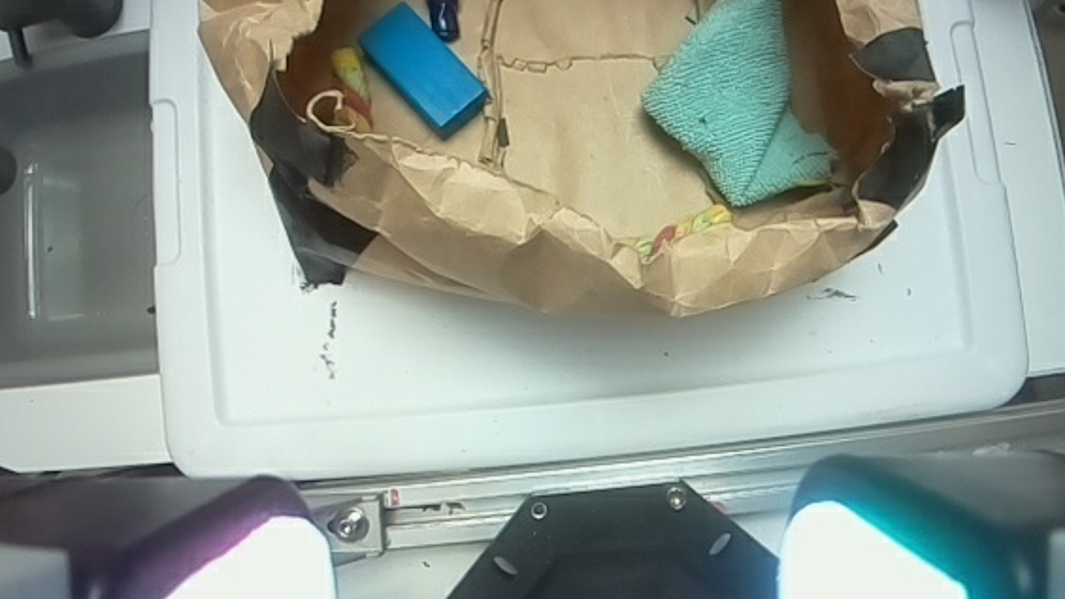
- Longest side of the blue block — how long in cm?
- 6.6 cm
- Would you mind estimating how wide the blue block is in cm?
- 3.1 cm
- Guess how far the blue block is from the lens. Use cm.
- 29.2 cm
